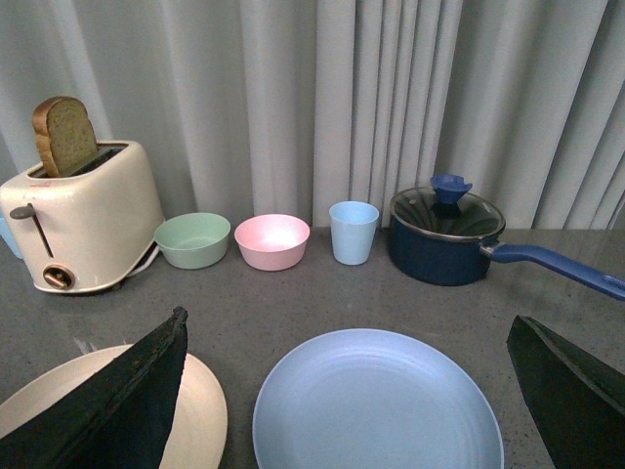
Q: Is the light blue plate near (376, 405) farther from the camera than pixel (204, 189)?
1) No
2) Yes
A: 1) No
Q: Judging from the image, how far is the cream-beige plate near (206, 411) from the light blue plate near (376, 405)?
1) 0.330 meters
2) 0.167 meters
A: 2) 0.167 meters
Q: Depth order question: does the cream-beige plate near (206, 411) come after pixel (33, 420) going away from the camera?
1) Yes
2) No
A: 1) Yes
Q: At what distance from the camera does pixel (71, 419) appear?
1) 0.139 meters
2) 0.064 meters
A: 2) 0.064 meters
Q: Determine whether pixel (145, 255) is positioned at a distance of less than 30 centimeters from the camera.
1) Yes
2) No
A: 2) No
